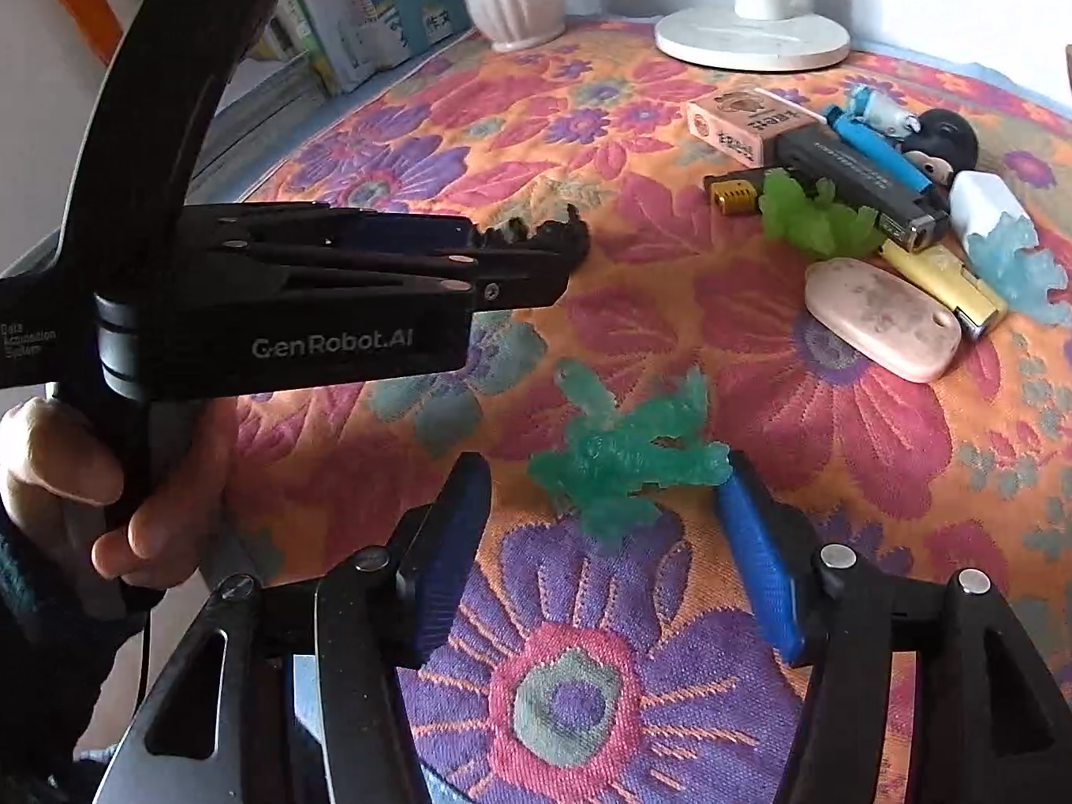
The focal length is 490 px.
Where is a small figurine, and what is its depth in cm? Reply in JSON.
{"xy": [616, 453], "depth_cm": 11.6}
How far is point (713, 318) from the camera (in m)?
0.154
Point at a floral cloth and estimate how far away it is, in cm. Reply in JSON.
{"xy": [928, 485], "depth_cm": 10.5}
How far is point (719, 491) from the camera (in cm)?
11.0
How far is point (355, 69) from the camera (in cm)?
46.4
